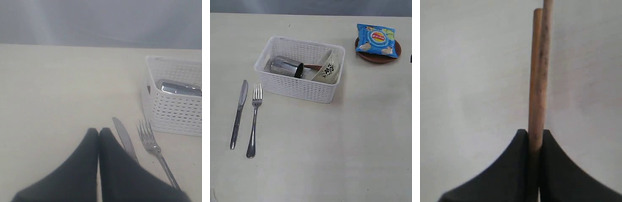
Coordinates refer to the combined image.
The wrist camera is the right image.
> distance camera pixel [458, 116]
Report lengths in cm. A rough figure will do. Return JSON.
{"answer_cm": 16}
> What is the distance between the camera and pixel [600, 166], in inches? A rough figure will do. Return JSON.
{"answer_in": 7}
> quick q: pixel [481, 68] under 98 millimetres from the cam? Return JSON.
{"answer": false}
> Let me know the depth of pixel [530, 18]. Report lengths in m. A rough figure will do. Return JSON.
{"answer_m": 0.14}
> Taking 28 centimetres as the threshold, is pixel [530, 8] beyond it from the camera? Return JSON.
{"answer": false}
